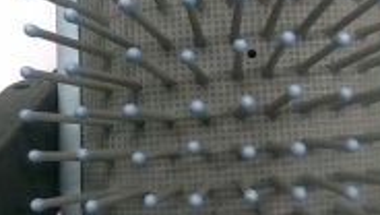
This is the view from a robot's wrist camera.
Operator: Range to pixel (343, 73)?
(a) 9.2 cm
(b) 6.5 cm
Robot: a
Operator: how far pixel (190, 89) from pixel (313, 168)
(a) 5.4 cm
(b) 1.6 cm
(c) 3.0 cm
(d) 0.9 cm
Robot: c
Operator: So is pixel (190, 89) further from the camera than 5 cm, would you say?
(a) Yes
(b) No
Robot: a
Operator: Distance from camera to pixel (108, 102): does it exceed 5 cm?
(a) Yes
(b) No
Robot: a
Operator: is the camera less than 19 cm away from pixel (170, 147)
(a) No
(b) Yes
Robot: b
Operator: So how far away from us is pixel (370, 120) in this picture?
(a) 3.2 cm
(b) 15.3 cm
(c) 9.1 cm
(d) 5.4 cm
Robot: c
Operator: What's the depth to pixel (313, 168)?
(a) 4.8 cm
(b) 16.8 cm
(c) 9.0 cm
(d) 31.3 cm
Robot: c
